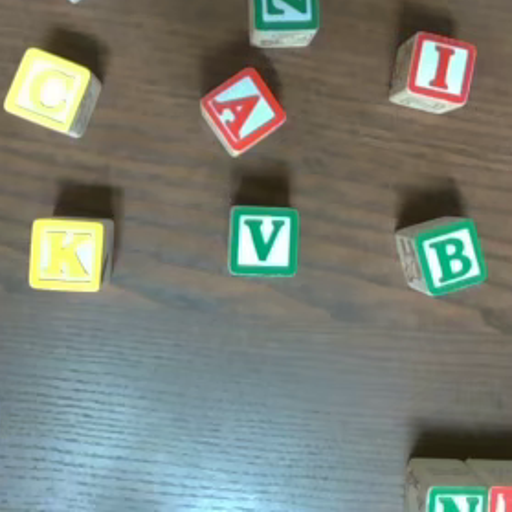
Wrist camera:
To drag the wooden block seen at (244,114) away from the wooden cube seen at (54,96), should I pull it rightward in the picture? yes
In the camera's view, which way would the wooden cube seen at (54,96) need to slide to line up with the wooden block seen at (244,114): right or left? right
